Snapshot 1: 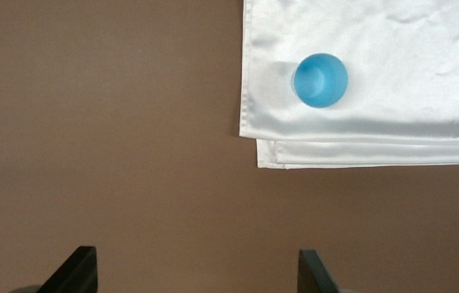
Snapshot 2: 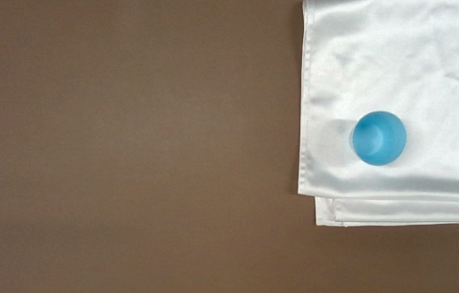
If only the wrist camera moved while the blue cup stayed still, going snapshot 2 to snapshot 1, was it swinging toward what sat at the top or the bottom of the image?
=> the bottom
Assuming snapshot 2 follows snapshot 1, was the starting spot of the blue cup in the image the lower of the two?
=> no
